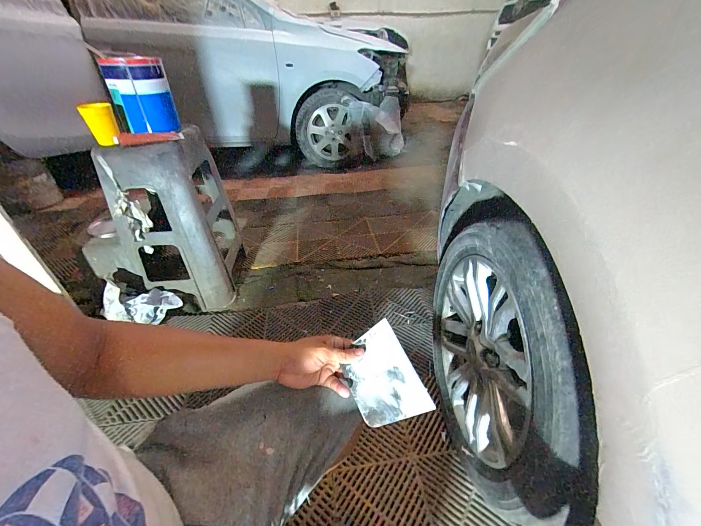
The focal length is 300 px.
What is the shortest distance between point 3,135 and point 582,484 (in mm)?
2704

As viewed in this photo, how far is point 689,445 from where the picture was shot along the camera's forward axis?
0.222 m

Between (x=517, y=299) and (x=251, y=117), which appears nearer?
(x=517, y=299)

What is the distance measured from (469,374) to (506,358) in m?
0.207

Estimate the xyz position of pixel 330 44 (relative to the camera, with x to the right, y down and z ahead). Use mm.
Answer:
(-120, -1336, 1853)

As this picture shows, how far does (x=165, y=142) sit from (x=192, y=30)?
1.451m

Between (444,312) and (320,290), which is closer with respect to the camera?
(444,312)

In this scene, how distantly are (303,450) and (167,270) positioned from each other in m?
0.869

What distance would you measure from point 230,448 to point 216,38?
2.326 meters

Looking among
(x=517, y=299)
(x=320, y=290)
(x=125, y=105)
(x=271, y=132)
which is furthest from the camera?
(x=271, y=132)

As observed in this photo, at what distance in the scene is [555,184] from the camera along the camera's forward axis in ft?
1.177

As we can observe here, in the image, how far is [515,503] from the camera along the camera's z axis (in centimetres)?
46.5

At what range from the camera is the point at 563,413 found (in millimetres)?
373

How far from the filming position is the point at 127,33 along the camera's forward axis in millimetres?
1766

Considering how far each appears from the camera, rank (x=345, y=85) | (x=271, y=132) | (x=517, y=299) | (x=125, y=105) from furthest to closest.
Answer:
(x=271, y=132) > (x=345, y=85) > (x=125, y=105) > (x=517, y=299)

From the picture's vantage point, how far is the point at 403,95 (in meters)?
2.473

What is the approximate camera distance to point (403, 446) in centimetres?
74.4

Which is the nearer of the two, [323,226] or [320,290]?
[320,290]

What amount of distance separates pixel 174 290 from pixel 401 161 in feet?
6.208

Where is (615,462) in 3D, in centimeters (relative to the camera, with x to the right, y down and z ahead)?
(25.2, 19.0, 28.8)

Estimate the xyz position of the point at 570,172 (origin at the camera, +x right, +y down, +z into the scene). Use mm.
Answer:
(245, -101, 338)

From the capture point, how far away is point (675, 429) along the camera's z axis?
9.05 inches

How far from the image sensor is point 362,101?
208.1 centimetres
